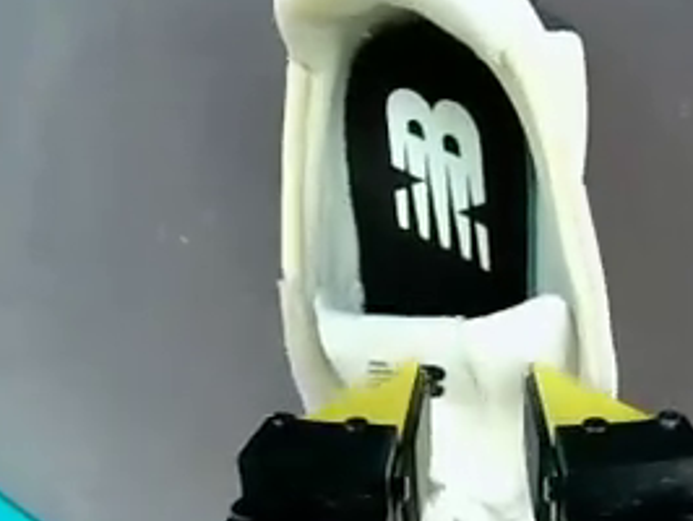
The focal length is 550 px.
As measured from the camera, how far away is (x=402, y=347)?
0.416 feet

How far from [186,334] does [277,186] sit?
0.092 metres

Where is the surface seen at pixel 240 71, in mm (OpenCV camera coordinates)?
(-50, -82, 235)

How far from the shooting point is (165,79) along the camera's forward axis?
0.250 metres

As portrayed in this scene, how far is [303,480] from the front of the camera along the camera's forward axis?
0.078 metres

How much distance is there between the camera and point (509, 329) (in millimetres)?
118

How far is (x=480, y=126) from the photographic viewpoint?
0.535ft

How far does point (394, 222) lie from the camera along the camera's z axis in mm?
178

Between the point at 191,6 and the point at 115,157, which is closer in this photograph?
the point at 191,6

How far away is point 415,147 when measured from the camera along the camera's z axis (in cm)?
17.1

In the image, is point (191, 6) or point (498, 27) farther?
point (191, 6)

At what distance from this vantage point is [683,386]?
192 mm

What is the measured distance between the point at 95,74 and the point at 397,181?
0.638 ft

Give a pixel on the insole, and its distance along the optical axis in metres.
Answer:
(423, 170), 0.172 metres

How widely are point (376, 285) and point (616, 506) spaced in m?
0.124

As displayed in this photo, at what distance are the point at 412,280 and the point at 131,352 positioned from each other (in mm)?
181

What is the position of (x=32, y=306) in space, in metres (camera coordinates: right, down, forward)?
(-0.203, 0.038, 0.313)

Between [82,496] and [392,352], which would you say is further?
[82,496]
